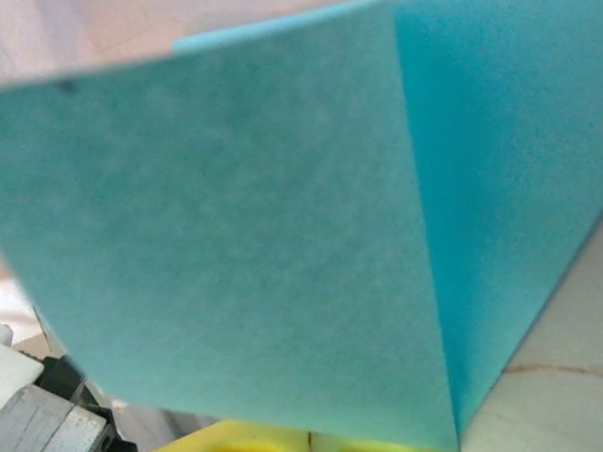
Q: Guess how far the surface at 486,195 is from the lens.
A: about 5.0 cm
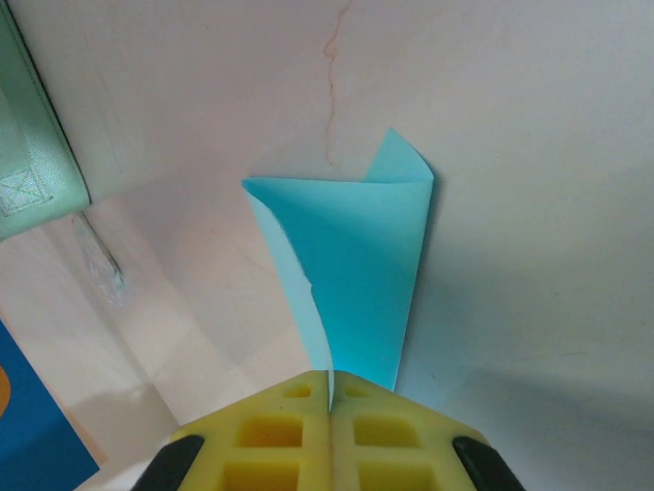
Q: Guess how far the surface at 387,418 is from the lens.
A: about 7.1 cm
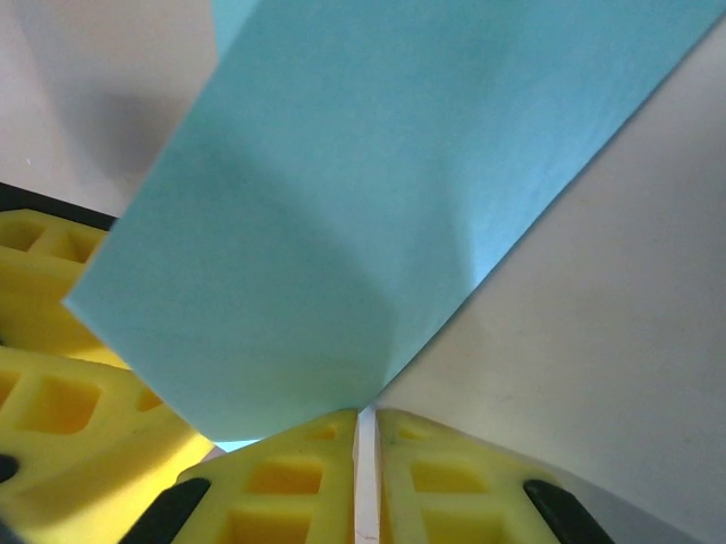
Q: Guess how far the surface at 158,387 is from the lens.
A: about 8.5 cm
